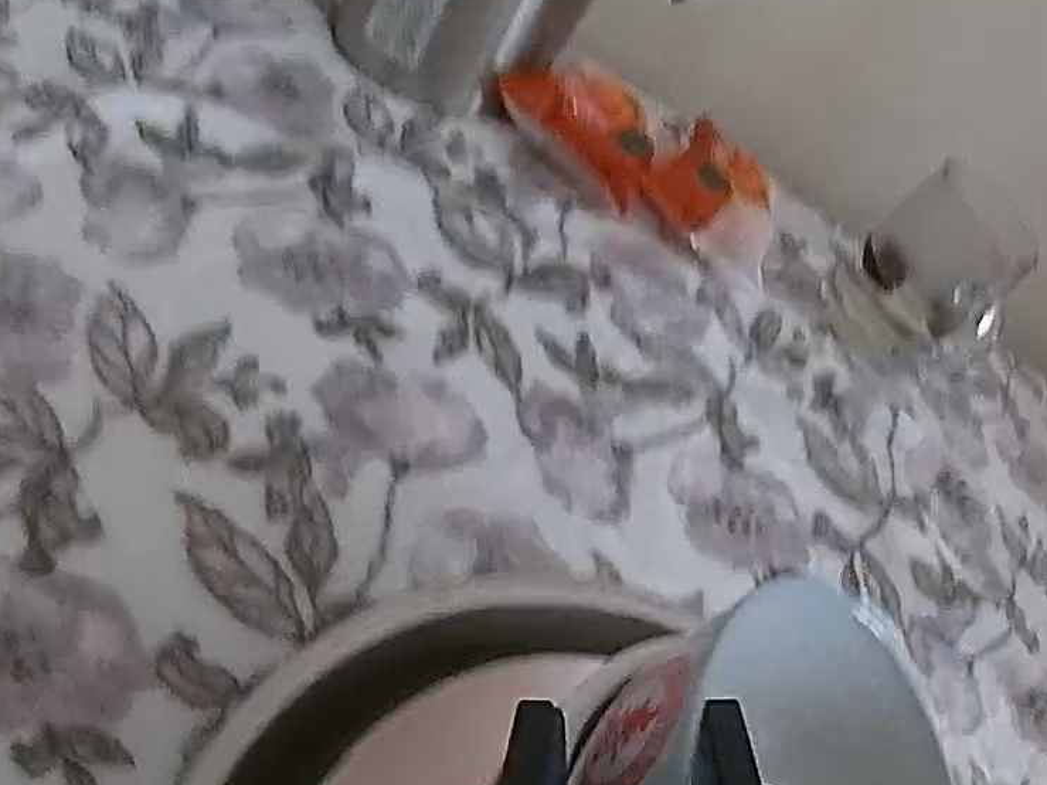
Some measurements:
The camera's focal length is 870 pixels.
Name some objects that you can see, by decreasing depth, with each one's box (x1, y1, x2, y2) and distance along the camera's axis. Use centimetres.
clear glass cup: [829, 157, 1038, 363], 45.4 cm
orange snack packet: [645, 116, 771, 238], 43.7 cm
orange snack packet: [496, 65, 655, 213], 42.0 cm

